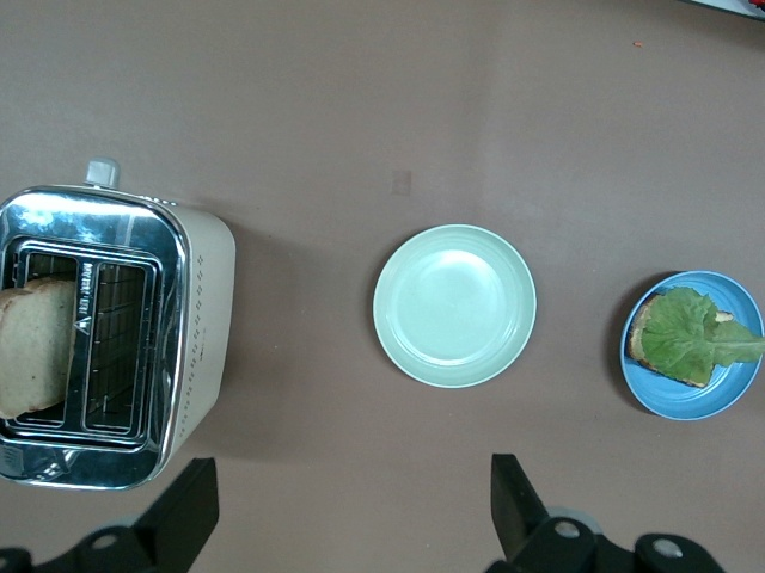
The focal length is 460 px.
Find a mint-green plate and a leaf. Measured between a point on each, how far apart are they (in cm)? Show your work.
Mint-green plate: pixel (456, 295), depth ~ 57.1 cm
Leaf: pixel (684, 337), depth ~ 57.5 cm
Difference across the image ~ 29.2 cm
Depth difference = 57.5 - 57.1 = 0.4 cm
Distance = sqrt(difference across the image**2 + depth difference**2) = sqrt(29.2**2 + 0.4**2) = 29.2 cm
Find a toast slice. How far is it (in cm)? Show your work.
Pixel: (36, 310)
Opposite edges: (37, 279), (37, 410)
Size in the image = 410 - 279 = 131 px
Physical size ~ 10.4 cm
Distance = focal length * physical size / size in the image = 460 * 10.4 / 131 = 36.5 cm
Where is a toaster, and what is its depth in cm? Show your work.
Pixel: (147, 262)
Opposite edges: (117, 165), (117, 488)
Size in the image = 488 - 165 = 323 px
Physical size ~ 28.2 cm
Distance = focal length * physical size / size in the image = 460 * 28.2 / 323 = 40.2 cm
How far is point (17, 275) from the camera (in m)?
0.359
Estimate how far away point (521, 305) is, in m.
0.572
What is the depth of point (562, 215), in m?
0.583
